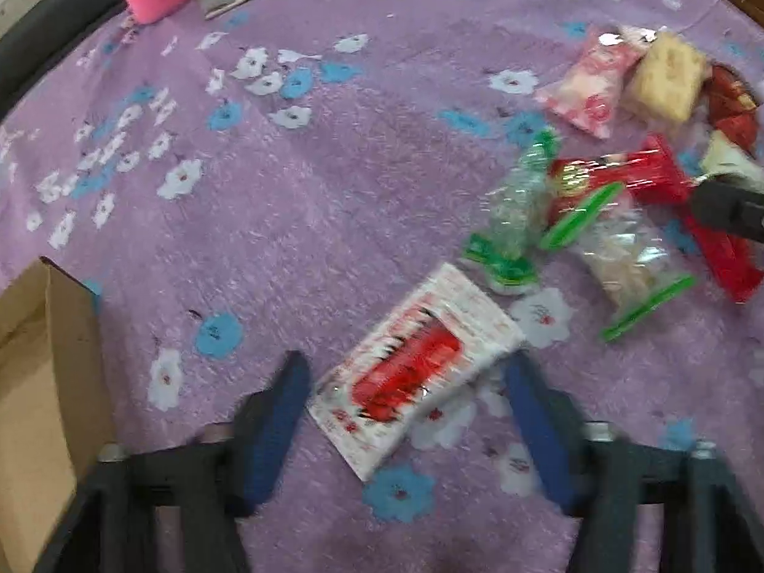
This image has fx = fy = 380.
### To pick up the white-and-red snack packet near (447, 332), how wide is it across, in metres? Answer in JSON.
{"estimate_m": 0.033}

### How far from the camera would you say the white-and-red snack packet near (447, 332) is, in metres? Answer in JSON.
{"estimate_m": 0.126}

